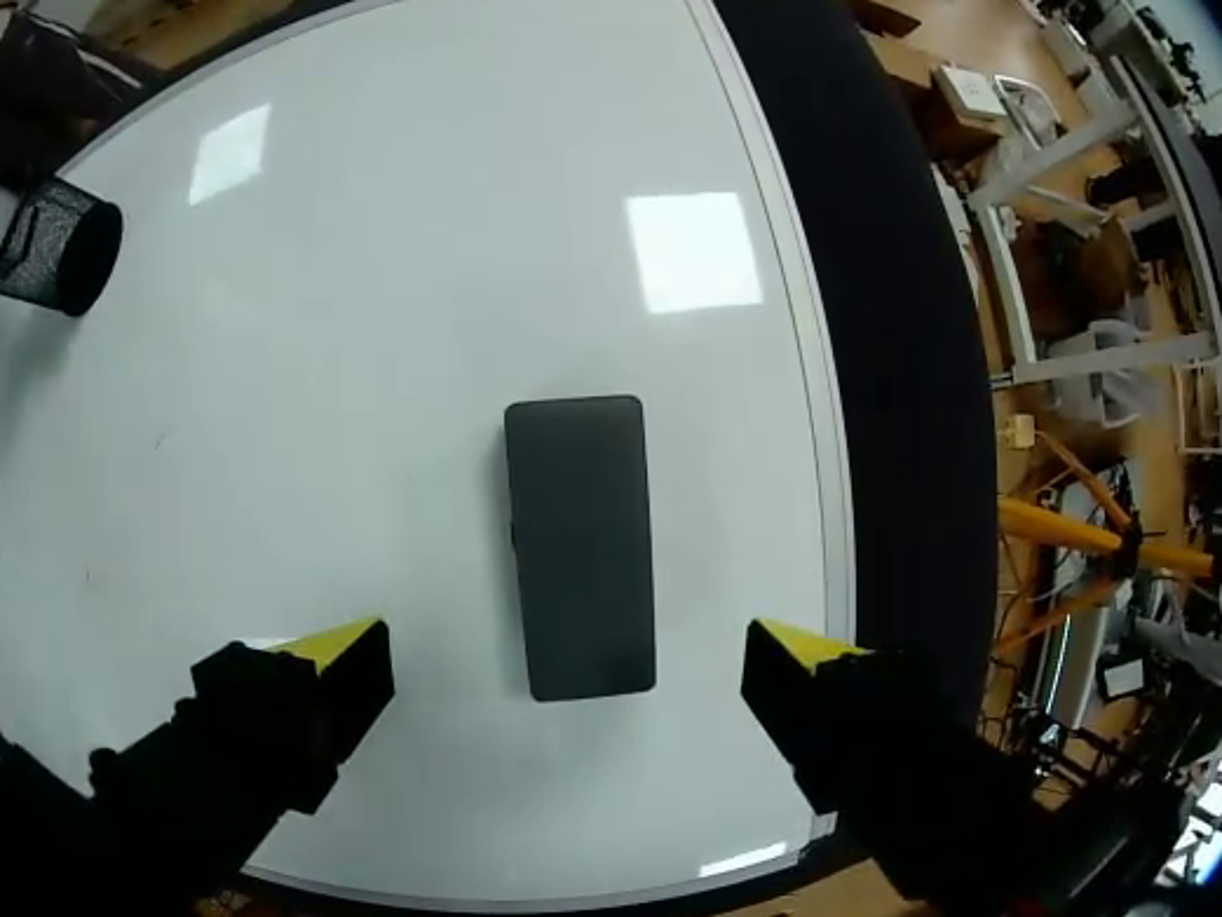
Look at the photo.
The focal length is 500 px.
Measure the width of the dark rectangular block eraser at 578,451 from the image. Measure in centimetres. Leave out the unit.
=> 4.5
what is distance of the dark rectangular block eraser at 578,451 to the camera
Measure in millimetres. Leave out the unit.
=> 164
